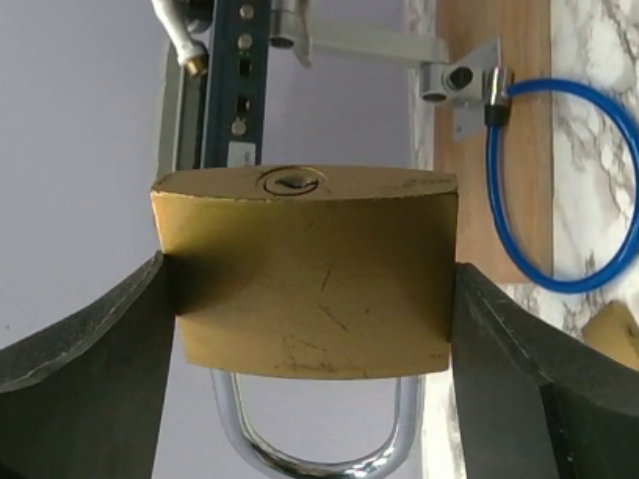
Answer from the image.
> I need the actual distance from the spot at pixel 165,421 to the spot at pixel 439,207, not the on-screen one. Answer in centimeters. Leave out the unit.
65.6
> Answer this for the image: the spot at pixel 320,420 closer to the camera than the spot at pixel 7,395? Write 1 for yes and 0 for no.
0
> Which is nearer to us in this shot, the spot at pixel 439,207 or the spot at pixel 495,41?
spot at pixel 439,207
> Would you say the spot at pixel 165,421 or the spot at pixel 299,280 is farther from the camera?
spot at pixel 165,421
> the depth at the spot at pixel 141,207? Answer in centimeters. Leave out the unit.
75.1
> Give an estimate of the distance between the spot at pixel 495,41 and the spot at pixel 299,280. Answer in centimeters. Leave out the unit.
60.4
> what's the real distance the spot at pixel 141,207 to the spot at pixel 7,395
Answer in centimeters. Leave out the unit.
70.4
